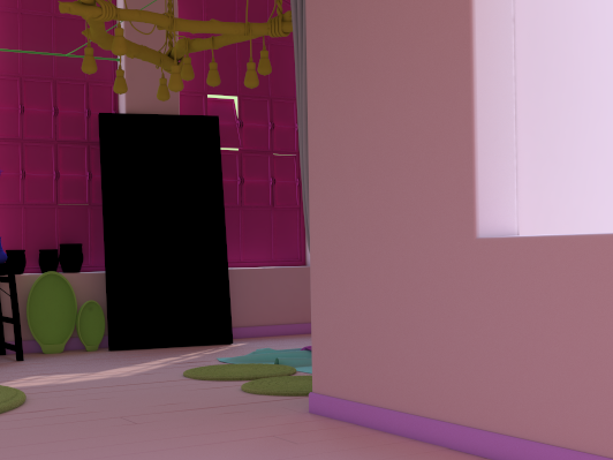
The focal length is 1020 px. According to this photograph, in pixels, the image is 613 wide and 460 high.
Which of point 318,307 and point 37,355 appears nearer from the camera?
point 318,307

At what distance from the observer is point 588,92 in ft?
15.7

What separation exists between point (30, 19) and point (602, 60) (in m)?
6.28

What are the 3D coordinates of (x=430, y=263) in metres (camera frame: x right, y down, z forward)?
(0.56, 0.15, 4.60)

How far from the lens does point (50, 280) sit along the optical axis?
365 inches

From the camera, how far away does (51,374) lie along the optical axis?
761 centimetres

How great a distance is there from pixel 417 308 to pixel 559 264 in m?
0.95

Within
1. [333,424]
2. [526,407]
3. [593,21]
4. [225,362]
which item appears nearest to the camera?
[526,407]

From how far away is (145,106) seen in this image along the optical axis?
988 centimetres

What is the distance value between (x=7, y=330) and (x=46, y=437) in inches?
175

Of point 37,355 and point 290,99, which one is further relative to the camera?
point 290,99

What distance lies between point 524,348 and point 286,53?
733 centimetres

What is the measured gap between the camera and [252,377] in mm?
6988

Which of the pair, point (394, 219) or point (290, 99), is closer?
point (394, 219)

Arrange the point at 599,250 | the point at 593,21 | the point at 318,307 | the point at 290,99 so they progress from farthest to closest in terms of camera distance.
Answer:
1. the point at 290,99
2. the point at 318,307
3. the point at 593,21
4. the point at 599,250

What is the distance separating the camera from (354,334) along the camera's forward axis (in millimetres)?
5162

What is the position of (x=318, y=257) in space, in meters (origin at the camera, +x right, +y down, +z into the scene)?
(0.07, 0.15, 5.47)

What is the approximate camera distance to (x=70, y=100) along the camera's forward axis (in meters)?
9.74

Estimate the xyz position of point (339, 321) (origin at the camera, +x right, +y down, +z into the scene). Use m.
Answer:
(0.17, 0.47, 5.29)

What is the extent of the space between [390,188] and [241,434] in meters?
1.39

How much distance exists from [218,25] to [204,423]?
9.51 ft

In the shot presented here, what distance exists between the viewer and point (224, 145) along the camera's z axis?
34.2 ft

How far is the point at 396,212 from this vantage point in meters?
4.83
